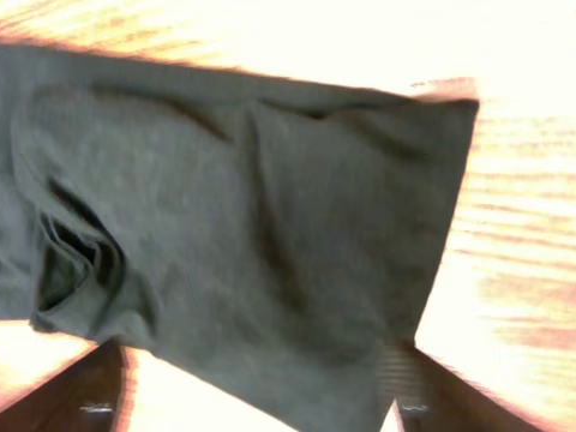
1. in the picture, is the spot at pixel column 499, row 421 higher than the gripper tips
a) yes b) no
b) no
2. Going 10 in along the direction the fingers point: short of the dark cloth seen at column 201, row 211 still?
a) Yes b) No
b) No
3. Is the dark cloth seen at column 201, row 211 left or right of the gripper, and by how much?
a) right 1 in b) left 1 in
b) left 1 in
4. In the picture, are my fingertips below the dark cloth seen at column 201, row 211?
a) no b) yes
b) yes
